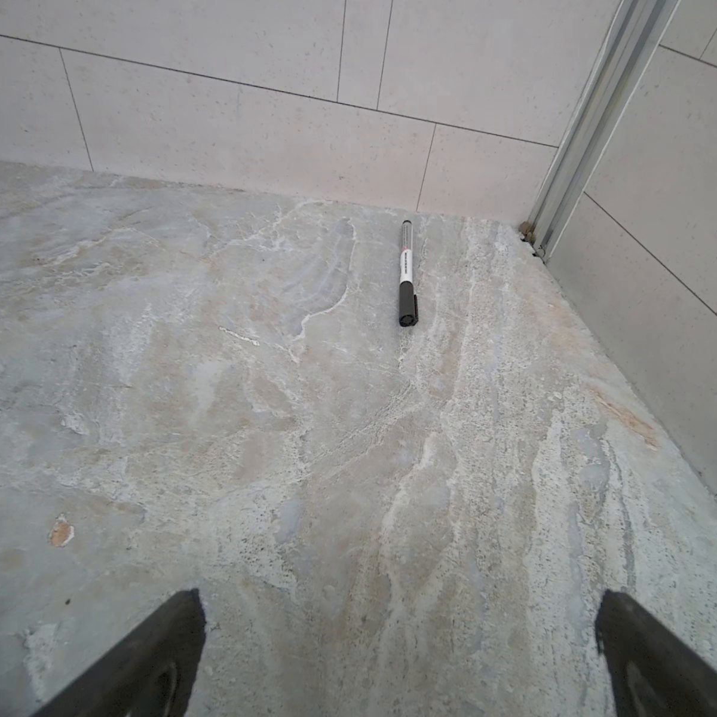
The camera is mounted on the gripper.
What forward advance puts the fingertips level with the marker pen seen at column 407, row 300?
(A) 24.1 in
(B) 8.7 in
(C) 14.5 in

B

